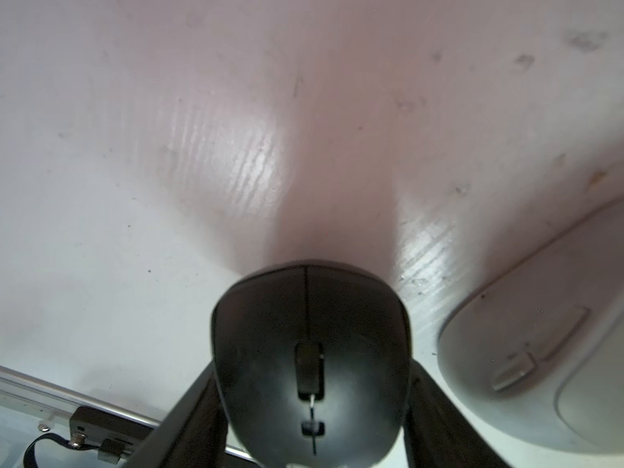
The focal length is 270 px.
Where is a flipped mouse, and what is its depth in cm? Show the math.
Pixel: (310, 336)
Endpoints: (214, 364), (410, 364)
Size in pixels = 410 - 214 = 196 px
Physical size ≈ 5.6 cm
Distance = focal length × physical size / size in pixels = 270 × 5.6 / 196 = 7.7 cm
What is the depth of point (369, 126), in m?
0.070
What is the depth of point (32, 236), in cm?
11.1
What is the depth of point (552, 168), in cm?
7.0
